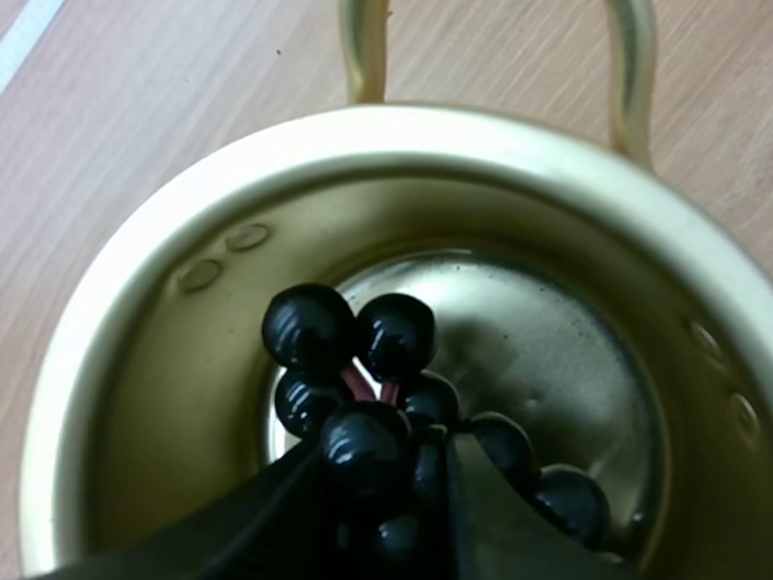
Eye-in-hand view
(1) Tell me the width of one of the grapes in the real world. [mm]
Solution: About 20 mm.
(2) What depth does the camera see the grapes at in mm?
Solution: About 116 mm.
